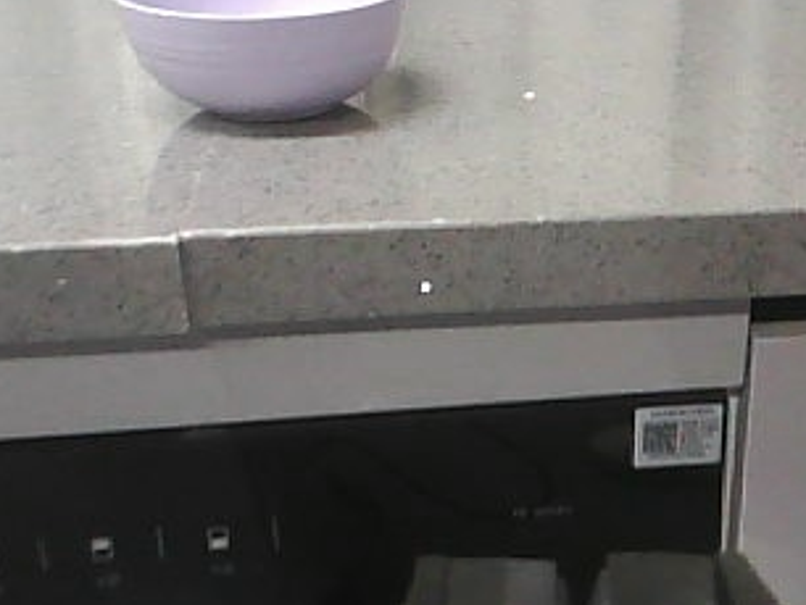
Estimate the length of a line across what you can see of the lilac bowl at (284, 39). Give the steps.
Physical span ≈ 11.6 cm
Opposite edges: (130, 39), (396, 39)
Span in the image = 396 - 130 = 266 px
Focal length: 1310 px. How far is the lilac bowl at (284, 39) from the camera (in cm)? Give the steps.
Depth = focal length · physical span / span in the image = 1310 · 11.6 / 266 = 57.1 cm
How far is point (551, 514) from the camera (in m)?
0.579
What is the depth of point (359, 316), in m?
0.515
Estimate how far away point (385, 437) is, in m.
0.553
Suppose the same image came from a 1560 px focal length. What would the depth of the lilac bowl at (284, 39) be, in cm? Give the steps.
Depth = focal length · physical span / span in the image = 1560 · 11.6 / 266 = 68.0 cm
